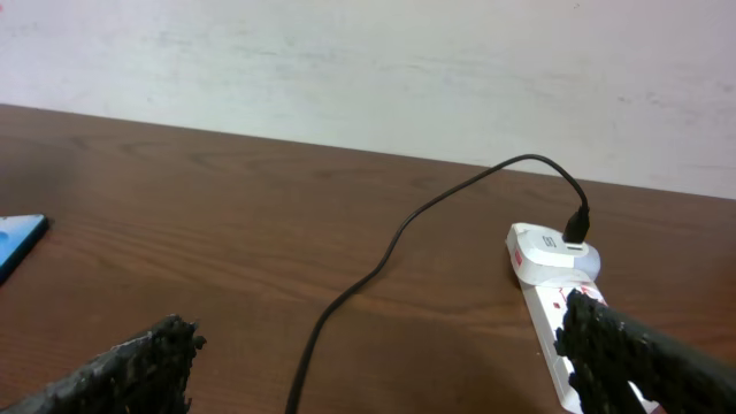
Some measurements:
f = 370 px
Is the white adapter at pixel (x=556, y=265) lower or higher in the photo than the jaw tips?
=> In the photo, the white adapter at pixel (x=556, y=265) appears higher than the jaw tips.
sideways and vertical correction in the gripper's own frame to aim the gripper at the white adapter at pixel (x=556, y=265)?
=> The sideways and vertical offset from the gripper's axis to the white adapter at pixel (x=556, y=265) is 0.161m to the right and 0.106m down.
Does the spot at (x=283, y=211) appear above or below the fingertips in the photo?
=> The spot at (x=283, y=211) appears above the fingertips in the photo.
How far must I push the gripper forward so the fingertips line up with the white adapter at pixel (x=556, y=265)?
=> About 0.195m.
